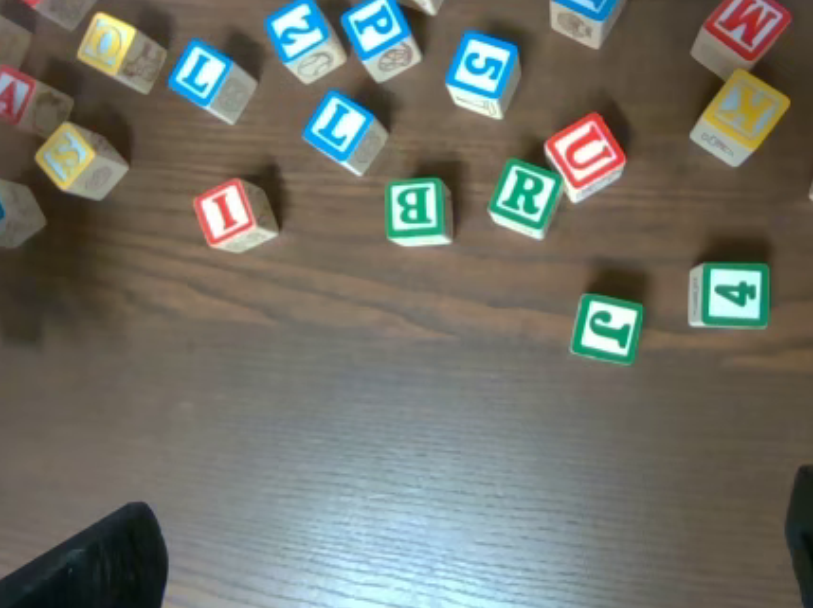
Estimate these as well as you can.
If the arm adds an item to the left end of the row formed by the yellow block located at (108, 38) and the green-framed block located at (609, 321), which one does it go next to, the yellow block located at (108, 38) or the green-framed block located at (609, 321)? -> the yellow block
Suppose the yellow block located at (108, 38) is centered in the frame; which way should the camera turn to center the green-framed block located at (609, 321) instead, right or left? -> right
